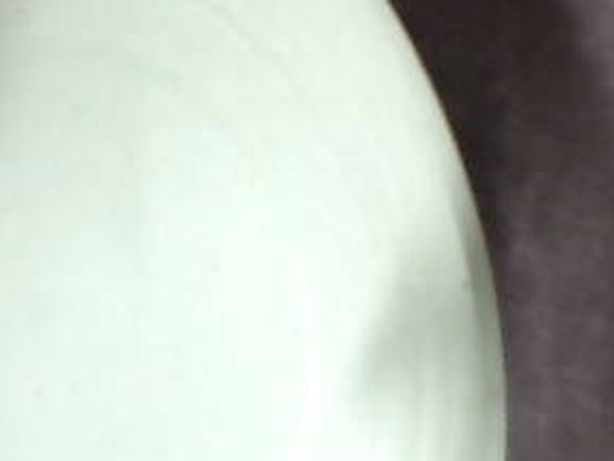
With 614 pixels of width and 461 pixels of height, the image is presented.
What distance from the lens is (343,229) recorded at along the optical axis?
0.159m

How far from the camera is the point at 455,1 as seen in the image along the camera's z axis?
0.500 ft

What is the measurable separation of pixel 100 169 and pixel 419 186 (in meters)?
0.074

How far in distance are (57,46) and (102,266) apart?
0.137ft

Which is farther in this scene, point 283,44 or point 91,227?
point 91,227

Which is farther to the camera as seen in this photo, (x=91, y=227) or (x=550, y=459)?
(x=91, y=227)

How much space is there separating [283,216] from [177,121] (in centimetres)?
2.7

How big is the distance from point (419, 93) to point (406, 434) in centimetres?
5.5

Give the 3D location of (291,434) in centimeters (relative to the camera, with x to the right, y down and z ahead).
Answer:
(-0.3, 3.6, 16.9)

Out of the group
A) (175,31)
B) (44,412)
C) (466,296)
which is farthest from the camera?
(44,412)

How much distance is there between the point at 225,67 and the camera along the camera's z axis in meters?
0.170

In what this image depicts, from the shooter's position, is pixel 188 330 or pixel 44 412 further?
pixel 44 412

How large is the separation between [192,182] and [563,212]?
0.218ft

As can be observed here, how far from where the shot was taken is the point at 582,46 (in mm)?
143

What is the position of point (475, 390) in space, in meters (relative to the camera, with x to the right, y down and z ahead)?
(0.023, 0.022, 0.132)

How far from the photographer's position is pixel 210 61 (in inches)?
6.74

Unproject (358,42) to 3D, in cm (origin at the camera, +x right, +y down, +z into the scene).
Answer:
(0.7, -2.6, 13.9)

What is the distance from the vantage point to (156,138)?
0.592ft

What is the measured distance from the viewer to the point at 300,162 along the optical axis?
0.163 m

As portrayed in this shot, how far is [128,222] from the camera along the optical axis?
186mm

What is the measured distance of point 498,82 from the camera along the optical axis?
15.0 cm

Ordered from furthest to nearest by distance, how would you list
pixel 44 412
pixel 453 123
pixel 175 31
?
1. pixel 44 412
2. pixel 175 31
3. pixel 453 123
